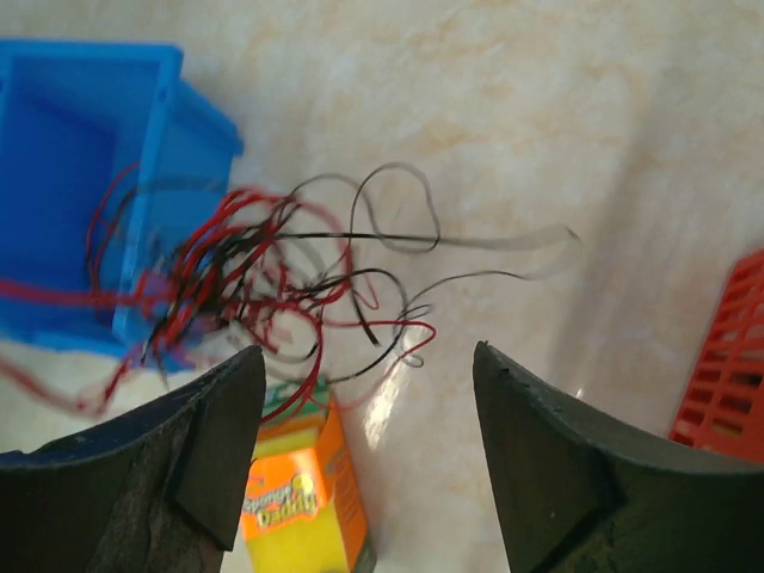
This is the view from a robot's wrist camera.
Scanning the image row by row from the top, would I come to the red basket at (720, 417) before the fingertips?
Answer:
no
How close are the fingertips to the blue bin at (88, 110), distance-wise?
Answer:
about 41.2 cm
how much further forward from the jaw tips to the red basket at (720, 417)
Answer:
about 3.7 cm
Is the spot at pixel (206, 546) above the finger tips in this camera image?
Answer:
no
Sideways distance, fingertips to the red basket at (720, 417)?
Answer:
20.3 cm to the right
